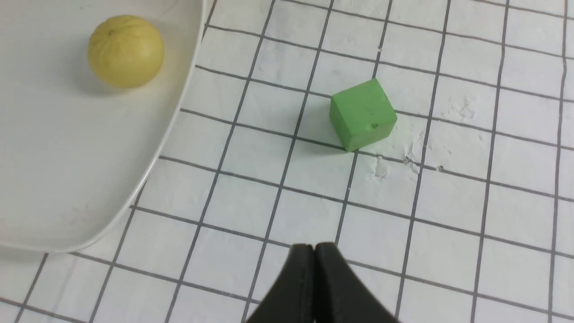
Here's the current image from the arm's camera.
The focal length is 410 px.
### Suppose the yellow bun and the green cube at (362, 115) swapped positions. From the camera's view, which side of the yellow bun would the green cube at (362, 115) sit on, left or right?
left

### Rotate this picture by 180°. Which side is the yellow bun on relative to the green cube at (362, 115), right or left?
right

### Viewed upside down, would the green cube at (362, 115) look higher in the photo than the yellow bun?
yes

